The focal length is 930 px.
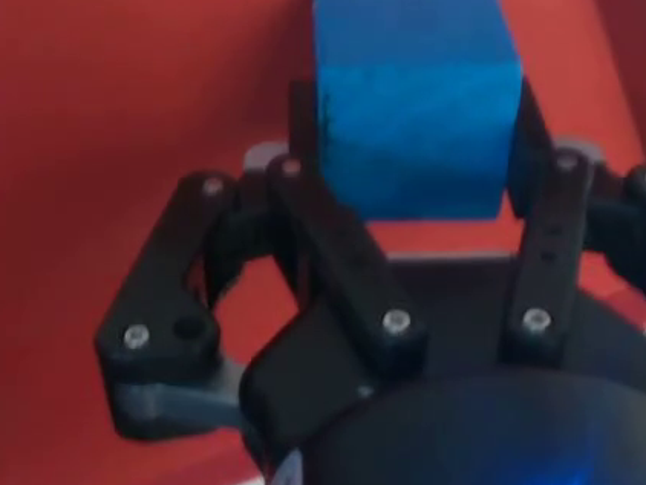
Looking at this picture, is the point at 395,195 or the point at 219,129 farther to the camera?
the point at 219,129

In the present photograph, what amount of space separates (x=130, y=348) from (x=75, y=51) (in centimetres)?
14.0

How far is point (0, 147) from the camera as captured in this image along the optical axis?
0.28m

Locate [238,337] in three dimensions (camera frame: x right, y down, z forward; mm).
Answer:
(-32, 36, 350)

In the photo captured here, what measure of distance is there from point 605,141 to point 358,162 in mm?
122

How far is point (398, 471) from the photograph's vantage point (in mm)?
114

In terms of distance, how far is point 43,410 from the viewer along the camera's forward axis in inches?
14.49

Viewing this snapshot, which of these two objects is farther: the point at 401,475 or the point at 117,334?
the point at 117,334

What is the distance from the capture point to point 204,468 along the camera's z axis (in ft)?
1.32

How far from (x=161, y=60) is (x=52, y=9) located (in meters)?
0.03

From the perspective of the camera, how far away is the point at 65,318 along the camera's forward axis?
1.098ft

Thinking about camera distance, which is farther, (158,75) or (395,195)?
(158,75)

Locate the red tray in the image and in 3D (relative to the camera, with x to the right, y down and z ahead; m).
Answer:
(61, 133), at (-0.080, -0.033, 0.282)

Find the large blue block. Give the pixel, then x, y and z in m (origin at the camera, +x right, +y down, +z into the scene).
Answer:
[411, 91], at (0.019, -0.033, 0.207)

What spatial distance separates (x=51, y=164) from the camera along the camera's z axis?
289 millimetres

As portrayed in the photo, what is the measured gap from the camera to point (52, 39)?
10.26 inches

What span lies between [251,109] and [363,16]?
6.1 cm

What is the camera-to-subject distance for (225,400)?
5.97 inches

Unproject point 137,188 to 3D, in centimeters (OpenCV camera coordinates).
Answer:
(-6.0, -1.7, 29.9)
